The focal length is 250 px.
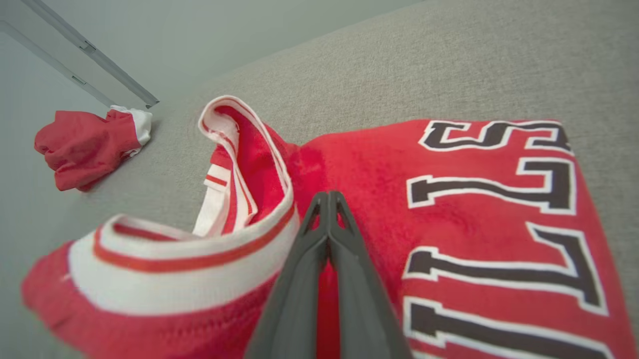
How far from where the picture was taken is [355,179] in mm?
126

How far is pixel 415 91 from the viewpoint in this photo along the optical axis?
17.6 centimetres

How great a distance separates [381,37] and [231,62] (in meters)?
0.625

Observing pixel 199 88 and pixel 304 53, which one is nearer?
pixel 304 53

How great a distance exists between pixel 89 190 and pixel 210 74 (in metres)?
0.531

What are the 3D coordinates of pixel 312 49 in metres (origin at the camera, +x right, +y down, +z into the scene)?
(-0.009, -0.160, 0.302)

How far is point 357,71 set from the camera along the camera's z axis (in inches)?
8.79

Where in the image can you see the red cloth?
[449,225]

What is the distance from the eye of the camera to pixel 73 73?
721 millimetres

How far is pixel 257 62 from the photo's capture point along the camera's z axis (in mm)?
369

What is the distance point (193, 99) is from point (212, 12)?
1.274 ft

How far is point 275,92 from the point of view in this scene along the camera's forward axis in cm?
26.8

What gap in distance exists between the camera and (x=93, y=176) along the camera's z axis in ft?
1.185

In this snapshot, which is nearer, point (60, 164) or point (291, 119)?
point (291, 119)

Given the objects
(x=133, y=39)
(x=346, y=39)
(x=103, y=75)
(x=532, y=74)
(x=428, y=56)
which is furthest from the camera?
(x=103, y=75)

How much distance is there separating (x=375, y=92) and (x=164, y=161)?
0.856 ft

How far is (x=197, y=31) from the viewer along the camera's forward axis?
667mm

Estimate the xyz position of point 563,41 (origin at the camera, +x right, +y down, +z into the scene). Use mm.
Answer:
(155, -87, 148)
